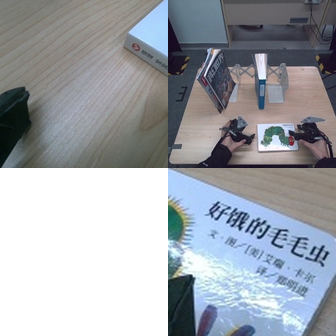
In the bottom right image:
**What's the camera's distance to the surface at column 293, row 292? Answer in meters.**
0.115 m

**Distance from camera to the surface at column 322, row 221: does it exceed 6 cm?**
Yes

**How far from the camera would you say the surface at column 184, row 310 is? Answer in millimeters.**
80 mm

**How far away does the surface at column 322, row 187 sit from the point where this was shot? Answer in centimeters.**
14.8 cm

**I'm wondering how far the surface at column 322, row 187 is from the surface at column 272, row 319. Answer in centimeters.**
6.7 cm

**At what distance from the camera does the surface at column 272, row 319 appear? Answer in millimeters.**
112 mm

